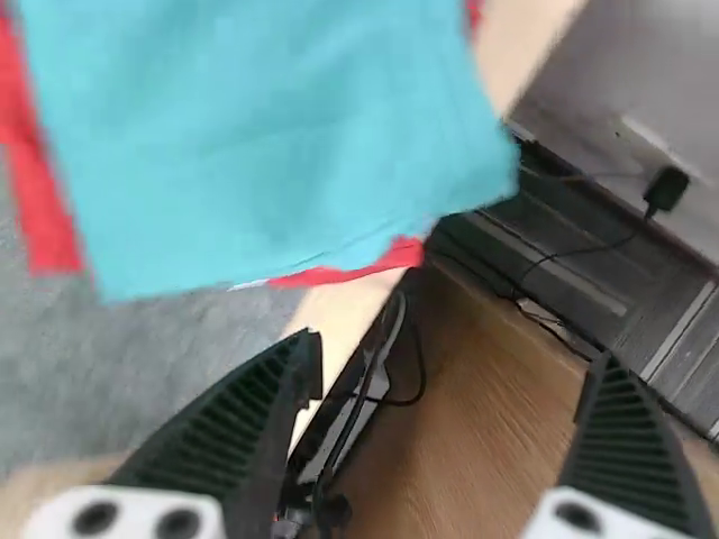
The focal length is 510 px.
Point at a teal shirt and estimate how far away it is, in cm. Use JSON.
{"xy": [258, 136], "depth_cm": 22.3}
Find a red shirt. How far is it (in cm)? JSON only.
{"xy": [44, 213], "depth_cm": 21.6}
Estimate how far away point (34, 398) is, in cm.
25.6
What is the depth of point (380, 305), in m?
0.263
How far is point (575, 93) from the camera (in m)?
0.879
